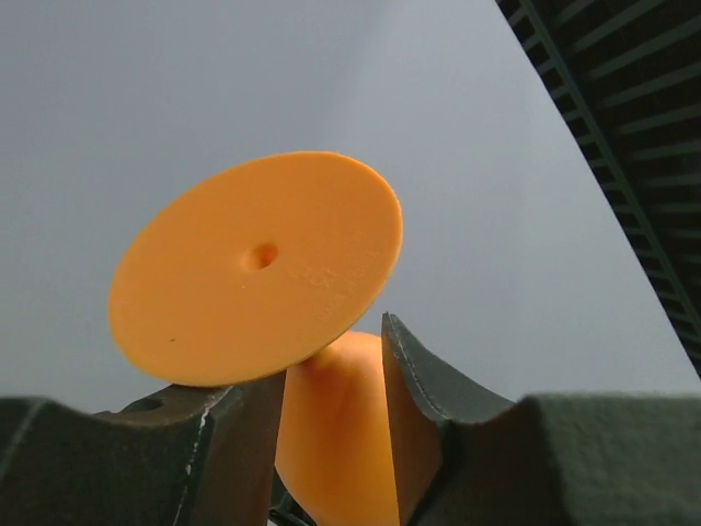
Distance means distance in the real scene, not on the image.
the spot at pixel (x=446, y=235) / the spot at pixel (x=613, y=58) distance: 174.6 cm
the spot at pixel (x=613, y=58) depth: 178.5 cm
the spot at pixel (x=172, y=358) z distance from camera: 9.7 cm
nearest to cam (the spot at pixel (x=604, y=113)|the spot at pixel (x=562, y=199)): The spot at pixel (x=562, y=199)
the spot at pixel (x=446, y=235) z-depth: 59.6 cm
